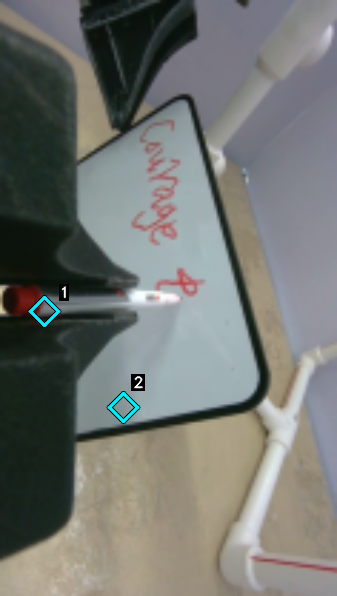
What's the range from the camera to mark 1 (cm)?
9 cm
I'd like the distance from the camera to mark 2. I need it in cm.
21 cm
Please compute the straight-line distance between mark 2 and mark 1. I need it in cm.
14 cm
